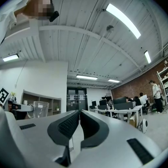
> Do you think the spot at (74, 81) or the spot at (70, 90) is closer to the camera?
spot at (74, 81)
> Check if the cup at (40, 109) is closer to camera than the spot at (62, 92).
yes
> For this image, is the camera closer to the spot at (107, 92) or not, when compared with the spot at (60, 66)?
no
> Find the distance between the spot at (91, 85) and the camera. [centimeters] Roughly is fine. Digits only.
463
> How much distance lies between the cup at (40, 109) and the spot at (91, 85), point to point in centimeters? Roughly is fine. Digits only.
455
